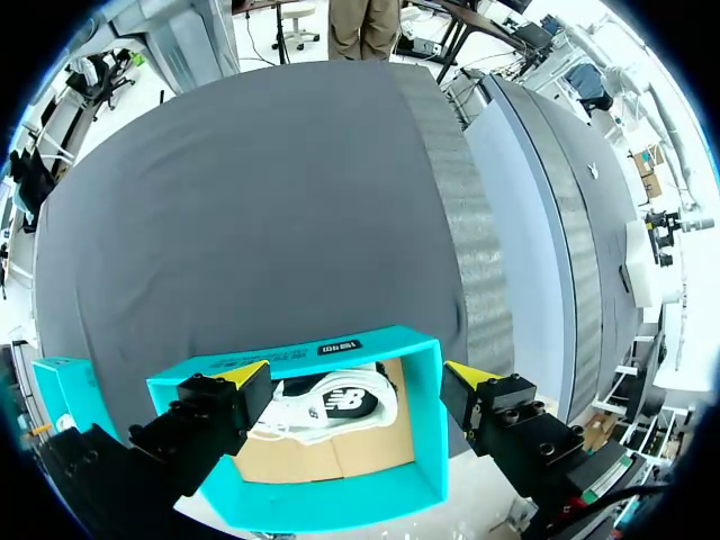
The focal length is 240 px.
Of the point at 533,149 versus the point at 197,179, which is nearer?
the point at 197,179

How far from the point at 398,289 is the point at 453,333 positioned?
0.134 metres

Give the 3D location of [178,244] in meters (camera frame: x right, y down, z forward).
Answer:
(-0.326, -0.057, 0.339)

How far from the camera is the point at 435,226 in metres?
0.410

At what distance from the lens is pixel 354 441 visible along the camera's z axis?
348 mm

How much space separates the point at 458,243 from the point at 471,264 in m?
0.049

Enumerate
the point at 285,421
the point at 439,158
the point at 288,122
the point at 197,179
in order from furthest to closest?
the point at 439,158 > the point at 288,122 > the point at 197,179 > the point at 285,421

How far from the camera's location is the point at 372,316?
378 millimetres

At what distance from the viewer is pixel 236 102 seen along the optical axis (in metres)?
0.377

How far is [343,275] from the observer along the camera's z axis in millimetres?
378

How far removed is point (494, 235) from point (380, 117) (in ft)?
1.126

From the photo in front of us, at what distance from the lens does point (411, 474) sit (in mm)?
320

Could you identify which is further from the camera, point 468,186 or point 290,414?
point 468,186

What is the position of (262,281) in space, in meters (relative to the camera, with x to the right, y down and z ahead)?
(-0.152, 0.010, 0.358)

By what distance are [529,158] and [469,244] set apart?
0.469 meters

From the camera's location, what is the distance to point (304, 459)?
1.089 ft

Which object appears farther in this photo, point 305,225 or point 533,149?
point 533,149

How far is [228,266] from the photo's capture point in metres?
0.352

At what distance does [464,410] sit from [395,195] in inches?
15.01

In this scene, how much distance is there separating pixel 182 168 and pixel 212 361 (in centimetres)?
37.9

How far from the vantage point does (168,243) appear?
1.101 ft

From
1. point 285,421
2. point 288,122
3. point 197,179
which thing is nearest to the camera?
point 285,421

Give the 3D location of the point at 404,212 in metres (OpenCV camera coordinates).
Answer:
(0.082, -0.112, 0.403)
